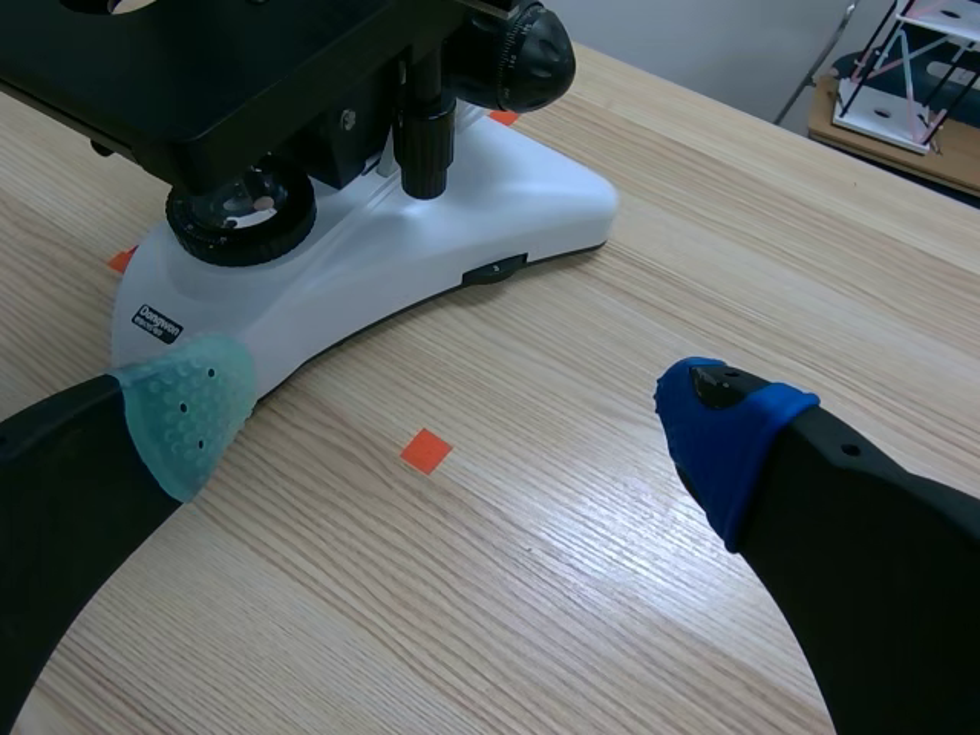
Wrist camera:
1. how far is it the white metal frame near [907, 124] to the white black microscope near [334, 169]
1128mm
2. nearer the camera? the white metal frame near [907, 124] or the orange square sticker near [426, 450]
The orange square sticker
